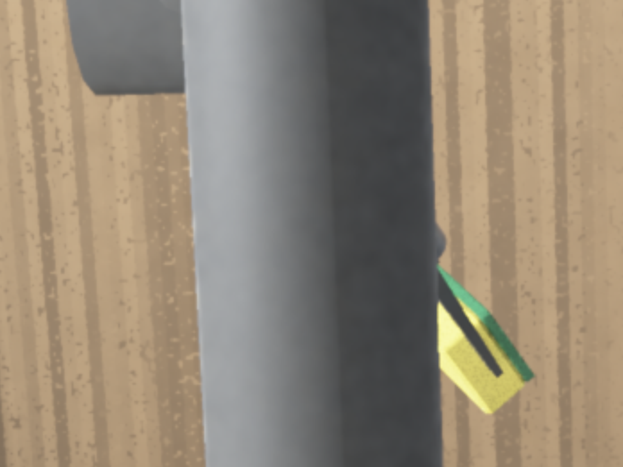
From pixel (294, 238), how far is pixel (237, 122)?
1) 1.9 cm 2) 6.8 cm 3) 12.8 cm 4) 3.6 cm
4) 3.6 cm
How far away does pixel (147, 70) sit from the point where this was shot?
1) 81.3 cm 2) 123.5 cm 3) 284.7 cm 4) 187.5 cm
1) 81.3 cm
What's the distance to pixel (160, 67) from the camera position?
1) 352.2 cm 2) 81.1 cm 3) 38.9 cm 4) 169.0 cm
2) 81.1 cm
depth from camera for pixel (237, 122)
1) 53.0 cm 2) 105.8 cm 3) 26.6 cm
1) 53.0 cm
